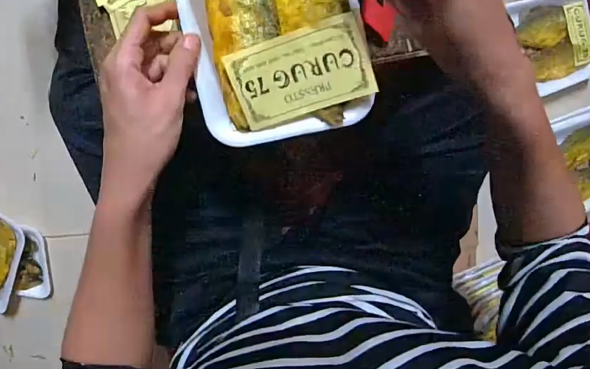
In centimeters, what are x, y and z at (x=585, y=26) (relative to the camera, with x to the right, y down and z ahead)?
(50.9, -23.6, 57.7)

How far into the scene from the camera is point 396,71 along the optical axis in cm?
44.9

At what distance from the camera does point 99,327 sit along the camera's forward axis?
30.0cm

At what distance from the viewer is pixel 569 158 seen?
56.9 centimetres

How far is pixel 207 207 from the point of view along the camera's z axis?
45.1 centimetres

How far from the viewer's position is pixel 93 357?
0.990 feet

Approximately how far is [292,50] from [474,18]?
13.0 centimetres

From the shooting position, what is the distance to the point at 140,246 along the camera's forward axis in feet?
1.017

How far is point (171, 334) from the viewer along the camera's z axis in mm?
457

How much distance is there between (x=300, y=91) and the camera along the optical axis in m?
0.307

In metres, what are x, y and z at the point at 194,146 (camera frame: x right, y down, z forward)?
(-0.105, -0.039, 0.446)

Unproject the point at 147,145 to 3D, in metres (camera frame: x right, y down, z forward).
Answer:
(-0.097, -0.024, 0.271)

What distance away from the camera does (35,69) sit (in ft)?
1.756
